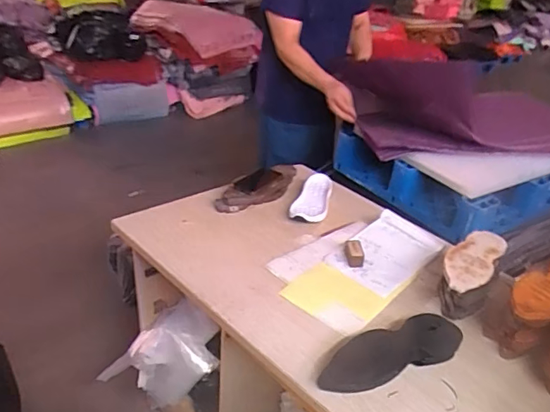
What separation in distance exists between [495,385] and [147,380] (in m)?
0.954

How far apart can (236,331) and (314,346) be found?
0.160 meters

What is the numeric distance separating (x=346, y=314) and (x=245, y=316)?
0.216 metres

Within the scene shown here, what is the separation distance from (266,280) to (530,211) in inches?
38.88

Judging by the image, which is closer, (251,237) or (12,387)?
(251,237)

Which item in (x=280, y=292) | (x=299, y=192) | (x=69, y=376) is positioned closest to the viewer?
(x=280, y=292)

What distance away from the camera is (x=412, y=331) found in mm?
887

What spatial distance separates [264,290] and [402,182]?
668 millimetres

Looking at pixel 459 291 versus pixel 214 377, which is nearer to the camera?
pixel 459 291

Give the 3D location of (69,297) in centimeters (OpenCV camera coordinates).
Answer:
(-86.4, 39.3, 210.6)

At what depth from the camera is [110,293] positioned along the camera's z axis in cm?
199.1

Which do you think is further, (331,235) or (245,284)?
(331,235)

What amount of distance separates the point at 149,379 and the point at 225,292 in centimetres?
53.4

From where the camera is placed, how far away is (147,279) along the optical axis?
1.381 m

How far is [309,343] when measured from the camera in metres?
0.939

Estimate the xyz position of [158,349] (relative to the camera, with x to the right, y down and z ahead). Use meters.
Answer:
(-0.322, 0.400, 1.345)

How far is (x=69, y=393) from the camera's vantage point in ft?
5.270

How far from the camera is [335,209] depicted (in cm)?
137.4

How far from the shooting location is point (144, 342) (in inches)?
53.39

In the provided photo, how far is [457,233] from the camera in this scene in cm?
138.1

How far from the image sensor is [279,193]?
4.679 feet

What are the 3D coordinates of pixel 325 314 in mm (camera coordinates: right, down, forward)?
(109, 235, 1018)

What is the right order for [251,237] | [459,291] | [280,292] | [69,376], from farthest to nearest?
[69,376] > [251,237] > [280,292] > [459,291]
